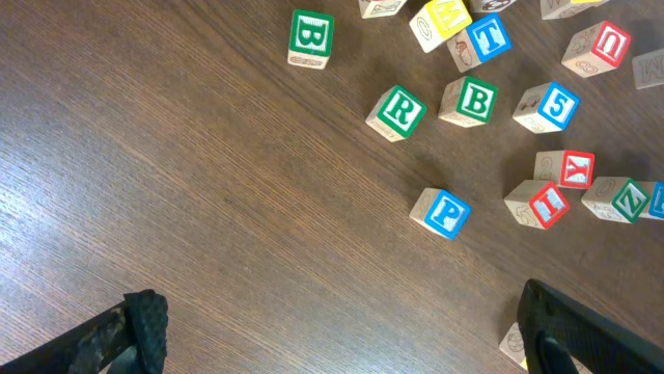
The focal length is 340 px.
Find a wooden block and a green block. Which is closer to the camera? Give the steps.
Wooden block: at (547, 105), depth ≈ 27.3 cm
Green block: at (312, 29), depth ≈ 24.2 cm
Depths: 24.2 < 27.3
Answer: green block
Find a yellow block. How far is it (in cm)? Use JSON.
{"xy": [452, 17], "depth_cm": 25.7}
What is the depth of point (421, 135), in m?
0.291
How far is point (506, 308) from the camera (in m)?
0.312
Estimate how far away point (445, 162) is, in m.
0.295
